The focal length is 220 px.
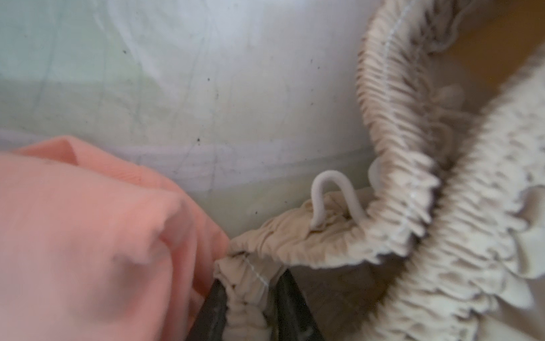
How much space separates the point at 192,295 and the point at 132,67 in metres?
0.087

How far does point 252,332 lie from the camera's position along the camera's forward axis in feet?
0.259

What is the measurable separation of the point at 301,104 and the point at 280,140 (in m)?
0.017

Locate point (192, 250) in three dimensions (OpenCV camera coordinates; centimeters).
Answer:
(-2.9, 2.7, 8.1)

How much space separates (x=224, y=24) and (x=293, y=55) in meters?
0.030

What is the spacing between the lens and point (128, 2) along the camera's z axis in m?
0.074

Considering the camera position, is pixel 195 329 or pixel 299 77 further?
pixel 299 77

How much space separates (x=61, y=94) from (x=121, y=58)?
0.082 ft

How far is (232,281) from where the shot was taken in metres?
0.082

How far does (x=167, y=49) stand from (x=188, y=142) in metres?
0.034

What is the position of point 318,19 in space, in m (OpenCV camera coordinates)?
(0.019, -0.058, 0.091)

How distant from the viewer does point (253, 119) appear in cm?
9.3

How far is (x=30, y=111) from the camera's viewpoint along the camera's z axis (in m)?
0.073

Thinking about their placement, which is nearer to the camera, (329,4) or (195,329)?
(195,329)

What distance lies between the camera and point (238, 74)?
3.46 inches

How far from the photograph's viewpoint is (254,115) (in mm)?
93

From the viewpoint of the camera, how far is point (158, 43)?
0.079m

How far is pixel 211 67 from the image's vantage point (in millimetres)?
85

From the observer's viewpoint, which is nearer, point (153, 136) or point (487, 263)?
point (487, 263)

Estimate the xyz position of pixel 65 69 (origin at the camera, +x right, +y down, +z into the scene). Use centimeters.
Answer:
(-7.5, -3.4, 7.3)

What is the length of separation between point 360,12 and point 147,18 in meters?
0.086
